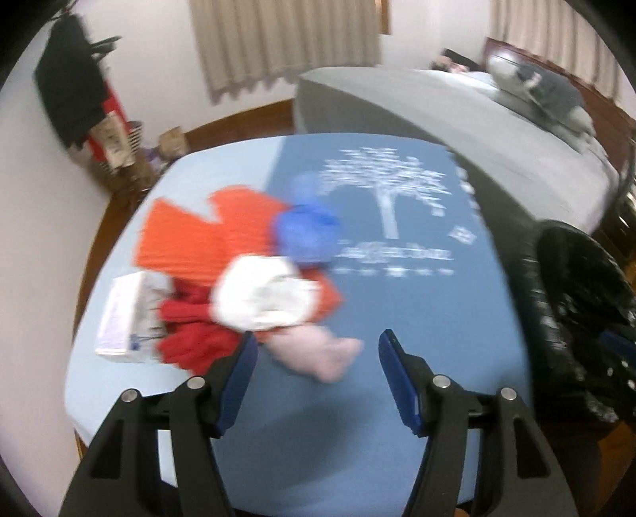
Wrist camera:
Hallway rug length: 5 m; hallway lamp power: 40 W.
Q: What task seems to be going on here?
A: The gripper seems to be about to pick up or sort the soft items piled on the table.
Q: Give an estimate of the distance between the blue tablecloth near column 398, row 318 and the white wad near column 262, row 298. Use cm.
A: 13 cm
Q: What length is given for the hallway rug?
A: The hallway rug's length is given as 5 m.
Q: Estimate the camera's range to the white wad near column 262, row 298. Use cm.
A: 16 cm
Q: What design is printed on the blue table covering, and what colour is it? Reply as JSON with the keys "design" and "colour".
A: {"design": "a tree with lettering below it", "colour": "white"}
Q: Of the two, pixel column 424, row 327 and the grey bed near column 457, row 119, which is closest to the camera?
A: pixel column 424, row 327
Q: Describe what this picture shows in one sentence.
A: A two-fingered gripper faces a blue-covered table holding a pile of orange, red, white, blue and pink soft-looking items beside a white box, with a bed and a black-lined bin in the room behind.
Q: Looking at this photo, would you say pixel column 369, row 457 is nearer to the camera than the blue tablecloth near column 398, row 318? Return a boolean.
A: true
